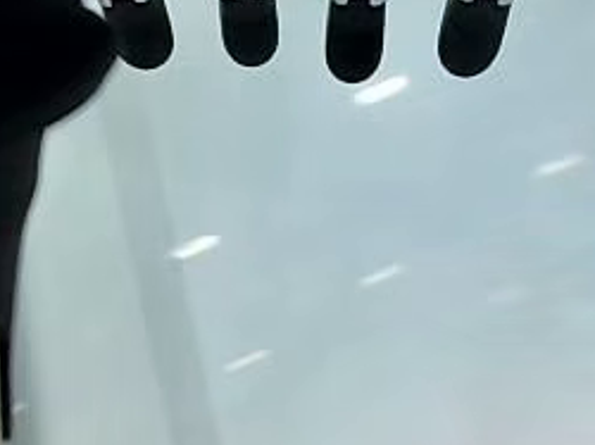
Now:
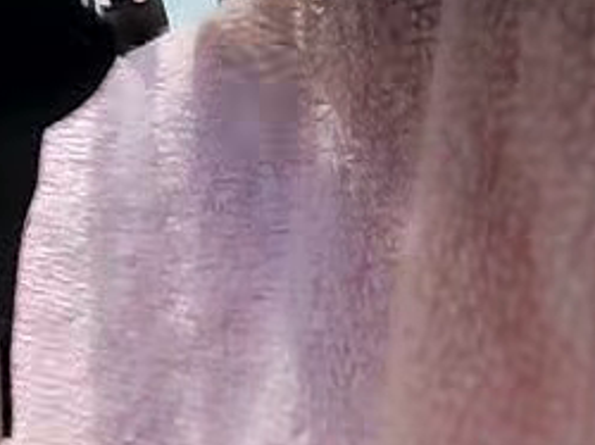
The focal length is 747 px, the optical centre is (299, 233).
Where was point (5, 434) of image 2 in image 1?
on the gripper
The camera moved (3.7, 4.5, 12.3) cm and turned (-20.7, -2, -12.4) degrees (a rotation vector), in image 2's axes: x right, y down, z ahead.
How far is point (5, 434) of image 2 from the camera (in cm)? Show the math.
In image 1: it moves with the camera, so can't triangulate
Depth: about 7.7 cm
